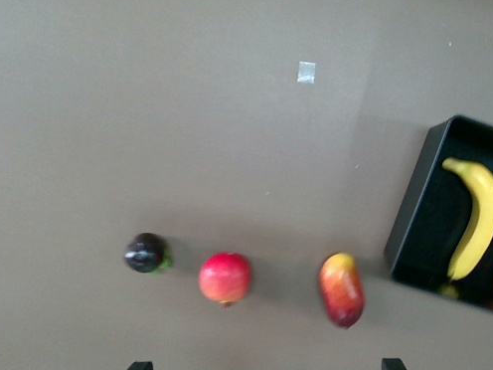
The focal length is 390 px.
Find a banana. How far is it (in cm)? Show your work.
Pixel: (477, 178)
Edge pixels: (470, 161), (475, 265)
Apparent span = sqrt((475 - 470)^2 + (265 - 161)^2) = 104 px
True span: about 16.2 cm
Distance = focal length * true span / apparent span = 390 * 16.2 / 104 = 60.8 cm
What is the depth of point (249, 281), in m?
0.613
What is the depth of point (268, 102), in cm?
58.2
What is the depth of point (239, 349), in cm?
67.3
